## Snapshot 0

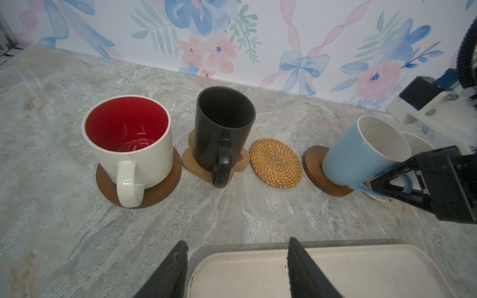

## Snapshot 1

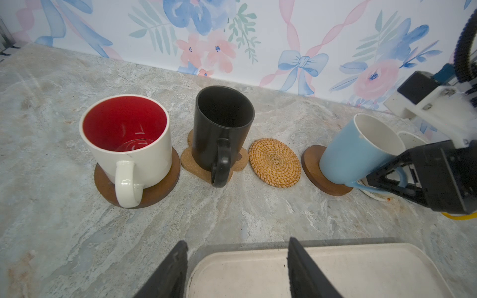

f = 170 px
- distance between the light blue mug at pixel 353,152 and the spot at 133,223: 323 millimetres
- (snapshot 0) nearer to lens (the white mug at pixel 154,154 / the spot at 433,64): the white mug at pixel 154,154
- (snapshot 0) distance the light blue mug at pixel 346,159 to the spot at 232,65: 350 millimetres
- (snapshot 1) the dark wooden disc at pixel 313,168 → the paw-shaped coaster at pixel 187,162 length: 240 millimetres
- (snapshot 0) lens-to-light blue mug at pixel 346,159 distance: 272 millimetres
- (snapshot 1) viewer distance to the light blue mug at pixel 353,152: 257 millimetres
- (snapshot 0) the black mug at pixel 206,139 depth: 221 millimetres
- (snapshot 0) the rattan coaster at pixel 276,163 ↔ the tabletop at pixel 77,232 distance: 296 millimetres
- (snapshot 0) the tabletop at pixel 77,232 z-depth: 190 millimetres
